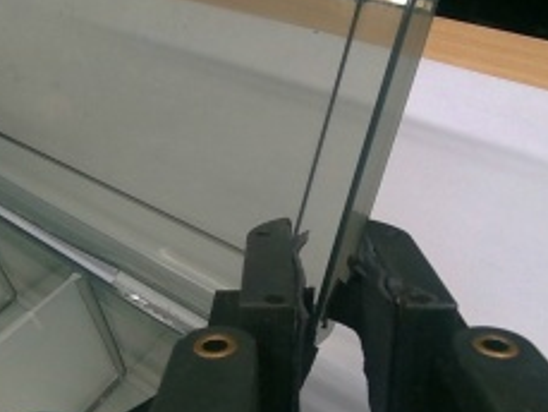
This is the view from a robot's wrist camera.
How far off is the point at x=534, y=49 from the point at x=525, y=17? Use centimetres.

~151.3 centimeters

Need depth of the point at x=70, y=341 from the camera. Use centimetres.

~11.4 centimeters

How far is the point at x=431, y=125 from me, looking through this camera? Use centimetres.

~22.2 centimeters

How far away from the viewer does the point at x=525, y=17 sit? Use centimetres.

~160.6 centimeters

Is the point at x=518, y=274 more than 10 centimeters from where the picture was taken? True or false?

true

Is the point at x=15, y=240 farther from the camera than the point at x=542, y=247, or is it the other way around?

the point at x=542, y=247

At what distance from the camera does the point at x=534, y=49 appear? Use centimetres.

~31.0 centimeters

